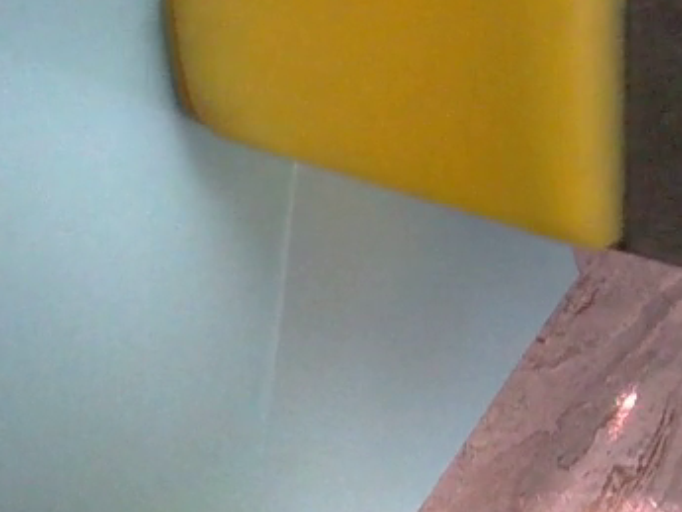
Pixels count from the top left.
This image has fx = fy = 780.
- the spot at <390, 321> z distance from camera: 10.2 centimeters.
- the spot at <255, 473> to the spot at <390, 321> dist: 2.8 centimeters.
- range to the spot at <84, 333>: 7.0 centimeters.
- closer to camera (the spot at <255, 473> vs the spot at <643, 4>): The spot at <643, 4>.
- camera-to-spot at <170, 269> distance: 7.7 centimeters.
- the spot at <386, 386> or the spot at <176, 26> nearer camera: The spot at <176, 26>.
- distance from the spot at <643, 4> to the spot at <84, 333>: 5.1 centimeters.
